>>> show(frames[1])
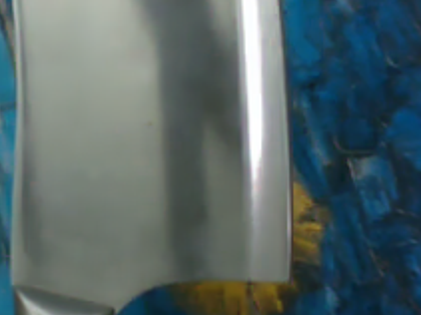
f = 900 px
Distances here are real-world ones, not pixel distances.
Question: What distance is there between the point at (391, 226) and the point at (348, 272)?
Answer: 23 millimetres

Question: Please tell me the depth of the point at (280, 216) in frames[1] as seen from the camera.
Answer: 184 millimetres

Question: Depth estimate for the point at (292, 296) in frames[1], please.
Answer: 329 millimetres

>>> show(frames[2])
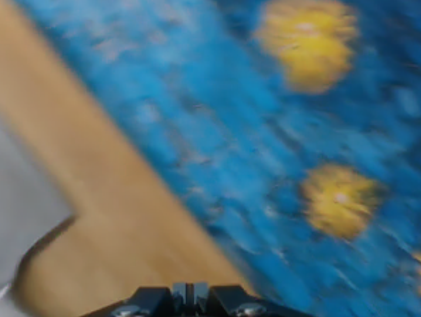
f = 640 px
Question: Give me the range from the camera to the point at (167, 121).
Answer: 404 millimetres

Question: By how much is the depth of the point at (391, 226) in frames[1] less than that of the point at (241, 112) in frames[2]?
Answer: 70 millimetres

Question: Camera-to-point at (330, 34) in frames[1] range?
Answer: 330 millimetres

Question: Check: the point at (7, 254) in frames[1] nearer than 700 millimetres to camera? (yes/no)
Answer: yes

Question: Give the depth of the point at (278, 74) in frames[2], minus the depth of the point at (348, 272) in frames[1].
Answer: 69 millimetres

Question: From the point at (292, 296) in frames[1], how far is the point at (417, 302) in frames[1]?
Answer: 44 millimetres

